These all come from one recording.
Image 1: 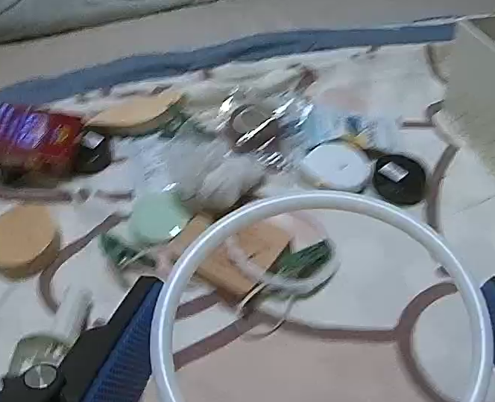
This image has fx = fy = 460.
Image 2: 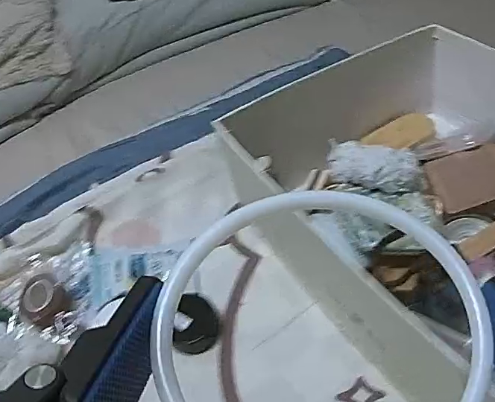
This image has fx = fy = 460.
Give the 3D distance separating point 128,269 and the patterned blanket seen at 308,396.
0.19 meters.
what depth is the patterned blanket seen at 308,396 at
0.30 meters.
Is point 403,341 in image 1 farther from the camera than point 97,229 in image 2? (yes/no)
No.
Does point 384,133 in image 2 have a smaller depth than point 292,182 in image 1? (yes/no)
No.
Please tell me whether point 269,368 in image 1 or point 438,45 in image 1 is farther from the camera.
Point 438,45 in image 1.
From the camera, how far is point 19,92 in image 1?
0.46 meters.
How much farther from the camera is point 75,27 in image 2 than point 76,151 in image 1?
0.30 meters.
